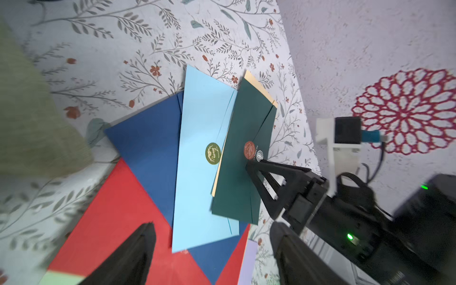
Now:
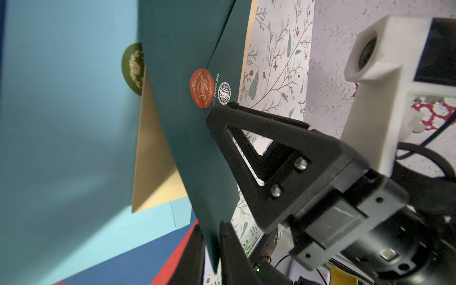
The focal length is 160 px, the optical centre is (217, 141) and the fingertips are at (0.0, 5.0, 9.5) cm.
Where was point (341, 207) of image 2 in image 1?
[298, 200]
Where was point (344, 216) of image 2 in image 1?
[302, 204]
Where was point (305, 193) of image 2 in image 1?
[286, 196]
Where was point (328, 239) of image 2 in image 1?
[299, 217]
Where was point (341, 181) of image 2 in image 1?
[300, 188]
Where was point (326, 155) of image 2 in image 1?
[291, 177]
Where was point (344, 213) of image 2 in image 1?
[302, 202]
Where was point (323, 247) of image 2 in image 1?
[299, 222]
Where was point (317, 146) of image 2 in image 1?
[288, 173]
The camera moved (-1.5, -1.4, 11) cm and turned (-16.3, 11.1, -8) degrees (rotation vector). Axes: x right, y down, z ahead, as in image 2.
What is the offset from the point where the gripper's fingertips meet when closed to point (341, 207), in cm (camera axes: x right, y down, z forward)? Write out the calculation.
Match in image 1: (298, 200)
Lens distortion: small
With the camera's turn undone = (298, 200) rotated by (16.3, -11.1, 8) degrees = (254, 157)
Shift in x = 254 - 341 = -87 px
Pixels from centre = 254 - 217 = 37 px
Depth = (focal length * move right - pixels from centre * move ahead) / shift = (160 * (-1.5) - 37 * 11) / (-87) = (-240 - 407) / (-87) = -647 / (-87) = 7.4 cm
Right of the camera ~ 5.8 cm
Down from the camera ~ 2.9 cm
Offset = (right, down, depth) - fingertips = (5.8, 2.9, 7.4) - (0.0, 5.0, 9.5) = (5.8, -2.1, -2.1) cm
Between the fingers? no
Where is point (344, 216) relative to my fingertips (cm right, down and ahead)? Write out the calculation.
Match in image 1: (302, 204)
Lens distortion: small
With the camera's turn undone = (302, 204) rotated by (16.3, -11.1, 8) degrees = (256, 160)
Shift in x = 256 - 344 = -88 px
Pixels from centre = 256 - 217 = 39 px
Depth = (focal length * move right - pixels from centre * move ahead) / shift = (160 * (-1.5) - 39 * 11) / (-88) = (-240 - 429) / (-88) = -669 / (-88) = 7.6 cm
Right of the camera ~ 6.1 cm
Down from the camera ~ 3.4 cm
Offset = (right, down, depth) - fingertips = (6.1, 3.4, 7.6) - (0.0, 5.0, 9.5) = (6.1, -1.6, -1.9) cm
Between the fingers? no
